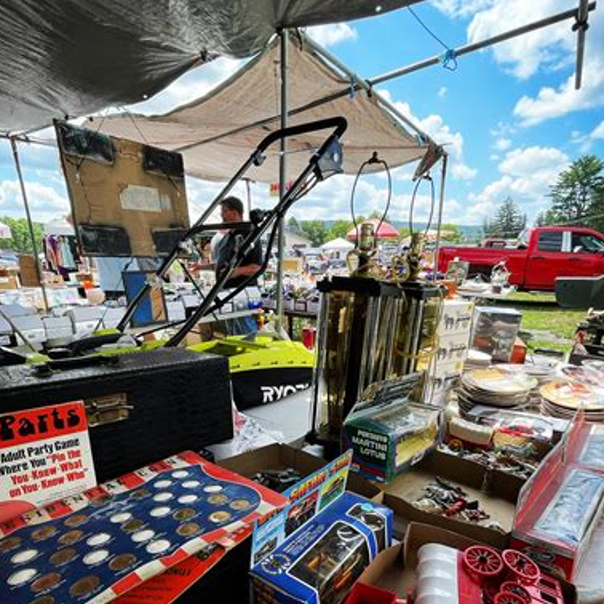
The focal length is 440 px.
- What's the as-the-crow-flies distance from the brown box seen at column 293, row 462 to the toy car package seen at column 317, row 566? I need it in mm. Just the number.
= 258
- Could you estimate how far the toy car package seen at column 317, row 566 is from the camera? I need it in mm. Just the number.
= 597
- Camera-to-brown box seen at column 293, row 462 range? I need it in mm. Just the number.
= 849
